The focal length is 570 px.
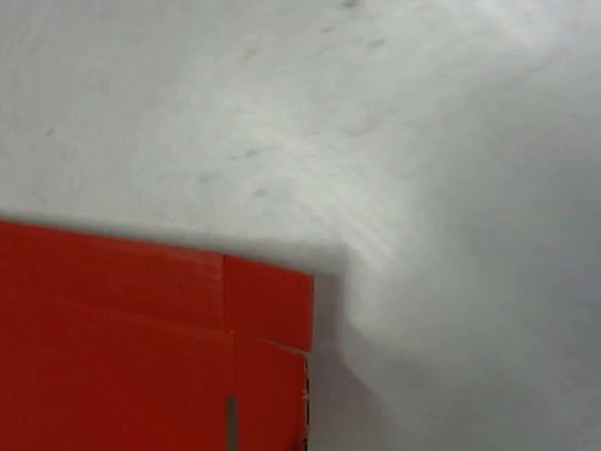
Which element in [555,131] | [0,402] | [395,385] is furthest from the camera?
[0,402]

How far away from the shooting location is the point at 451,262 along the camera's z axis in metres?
0.140

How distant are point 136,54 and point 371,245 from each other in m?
0.084

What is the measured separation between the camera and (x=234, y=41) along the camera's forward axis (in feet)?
0.487

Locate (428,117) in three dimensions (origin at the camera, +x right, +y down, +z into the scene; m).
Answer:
(0.030, -0.026, 0.136)

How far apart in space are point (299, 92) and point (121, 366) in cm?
9.7

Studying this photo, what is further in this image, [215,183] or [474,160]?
[215,183]

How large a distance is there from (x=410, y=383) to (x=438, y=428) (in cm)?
1.4

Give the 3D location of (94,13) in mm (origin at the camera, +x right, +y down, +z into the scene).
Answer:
(-58, -59, 161)

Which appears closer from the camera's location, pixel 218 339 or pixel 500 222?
pixel 500 222

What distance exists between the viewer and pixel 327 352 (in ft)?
0.511

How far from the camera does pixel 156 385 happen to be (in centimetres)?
16.8

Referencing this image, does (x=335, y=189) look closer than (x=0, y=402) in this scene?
Yes

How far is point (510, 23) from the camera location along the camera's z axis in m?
0.126

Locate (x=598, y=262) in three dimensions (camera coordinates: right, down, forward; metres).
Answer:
(0.068, 0.009, 0.129)

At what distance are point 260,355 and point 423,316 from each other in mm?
45

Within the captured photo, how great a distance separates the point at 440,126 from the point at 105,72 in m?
0.095

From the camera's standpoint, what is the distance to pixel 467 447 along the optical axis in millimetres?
147

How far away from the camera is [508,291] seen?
137 millimetres

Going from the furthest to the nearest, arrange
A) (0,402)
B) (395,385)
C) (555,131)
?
(0,402), (395,385), (555,131)

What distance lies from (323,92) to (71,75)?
7.7 centimetres

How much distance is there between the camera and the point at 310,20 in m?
0.141

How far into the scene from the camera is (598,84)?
122 mm
